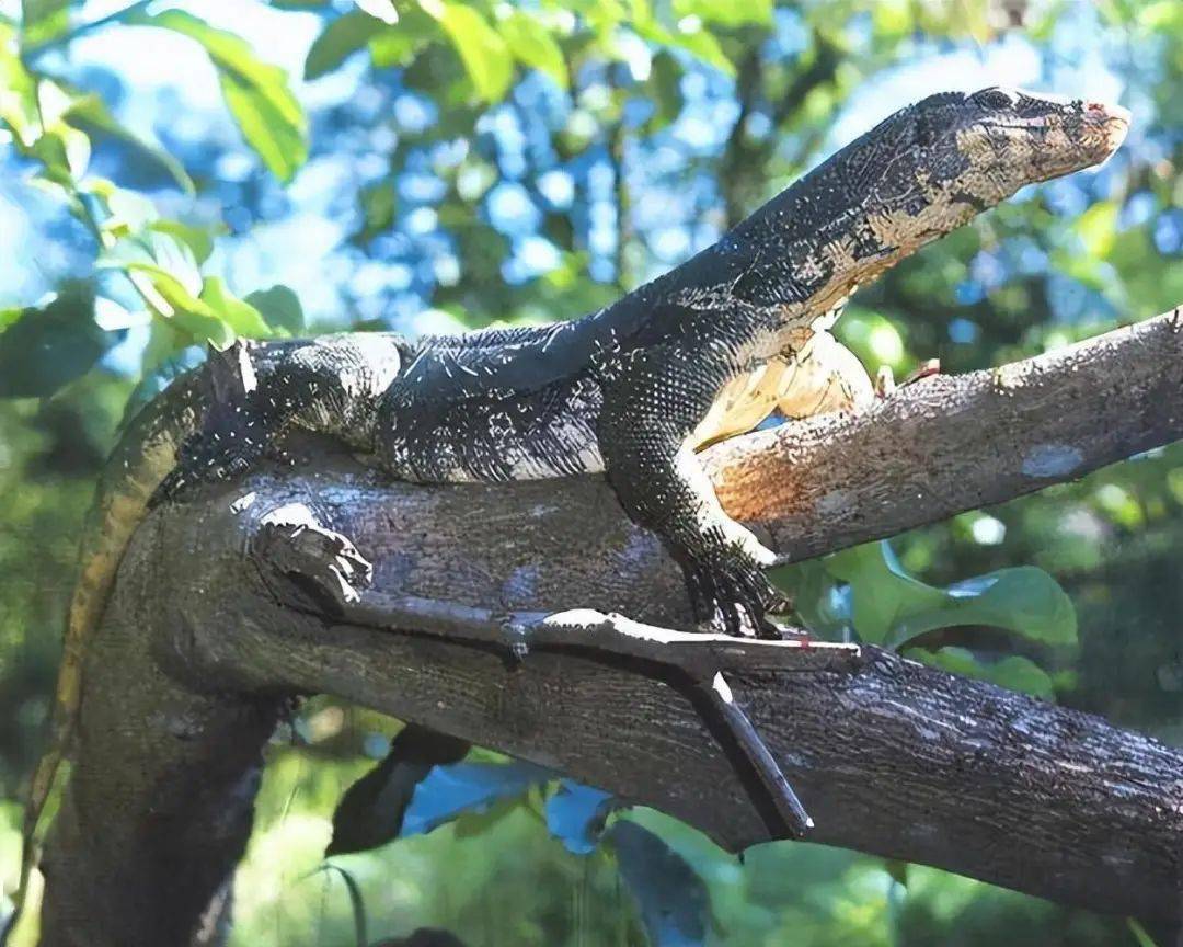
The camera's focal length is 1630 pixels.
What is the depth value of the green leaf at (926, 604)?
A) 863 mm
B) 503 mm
A) 863 mm
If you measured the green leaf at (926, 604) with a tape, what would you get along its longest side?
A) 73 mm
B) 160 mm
B) 160 mm
